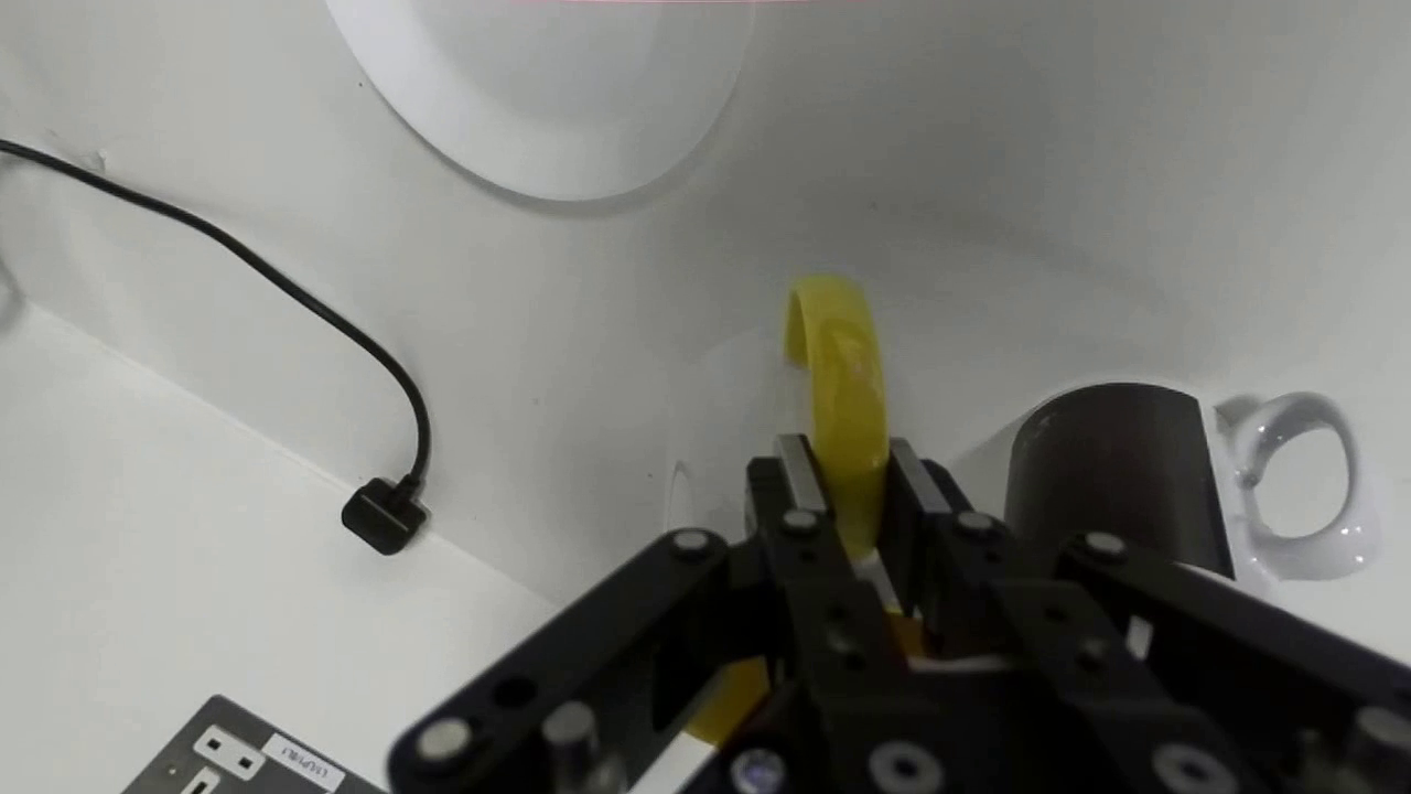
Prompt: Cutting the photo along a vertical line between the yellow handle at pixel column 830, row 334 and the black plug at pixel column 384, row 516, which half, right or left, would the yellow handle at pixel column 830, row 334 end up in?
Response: Right

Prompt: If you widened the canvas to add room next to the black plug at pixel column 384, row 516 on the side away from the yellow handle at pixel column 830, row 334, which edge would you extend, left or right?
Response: Left

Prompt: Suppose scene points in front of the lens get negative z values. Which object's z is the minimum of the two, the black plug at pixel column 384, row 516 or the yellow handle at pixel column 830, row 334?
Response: The black plug

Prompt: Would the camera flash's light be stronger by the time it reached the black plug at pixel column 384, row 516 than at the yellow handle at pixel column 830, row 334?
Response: No

